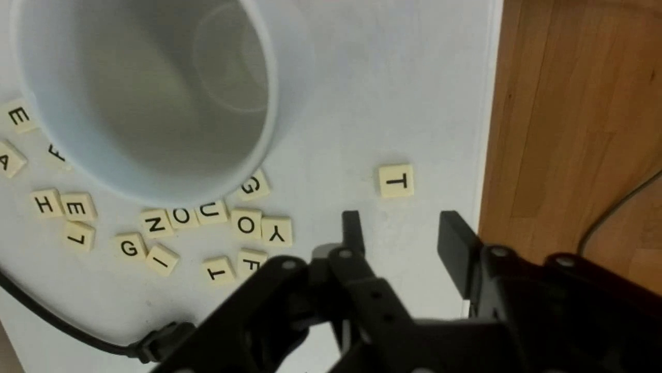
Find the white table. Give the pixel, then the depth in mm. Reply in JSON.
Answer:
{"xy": [392, 114], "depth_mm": 203}

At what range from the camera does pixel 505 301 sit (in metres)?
0.09

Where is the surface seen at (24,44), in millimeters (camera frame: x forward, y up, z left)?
(113, 43, 92)

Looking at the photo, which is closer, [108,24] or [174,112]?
[108,24]

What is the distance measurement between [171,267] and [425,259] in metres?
0.17

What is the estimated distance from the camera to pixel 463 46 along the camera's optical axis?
18.6 centimetres

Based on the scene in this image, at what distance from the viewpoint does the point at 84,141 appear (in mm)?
128

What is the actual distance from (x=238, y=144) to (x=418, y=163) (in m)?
0.10

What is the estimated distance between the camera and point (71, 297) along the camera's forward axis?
28.4cm

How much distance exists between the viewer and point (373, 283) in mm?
103

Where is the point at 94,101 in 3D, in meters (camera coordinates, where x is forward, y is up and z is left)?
(0.138, 0.032, 0.087)

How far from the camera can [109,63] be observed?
148 mm

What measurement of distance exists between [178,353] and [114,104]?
105 mm

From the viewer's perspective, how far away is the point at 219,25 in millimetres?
193

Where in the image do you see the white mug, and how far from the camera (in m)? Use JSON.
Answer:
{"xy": [150, 103], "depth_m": 0.167}

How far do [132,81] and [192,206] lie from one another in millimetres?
73

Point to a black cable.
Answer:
(66, 331)

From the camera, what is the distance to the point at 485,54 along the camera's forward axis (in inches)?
7.33

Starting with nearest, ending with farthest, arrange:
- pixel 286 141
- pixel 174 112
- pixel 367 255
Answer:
pixel 174 112
pixel 286 141
pixel 367 255

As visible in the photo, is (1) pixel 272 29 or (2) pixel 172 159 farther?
(2) pixel 172 159
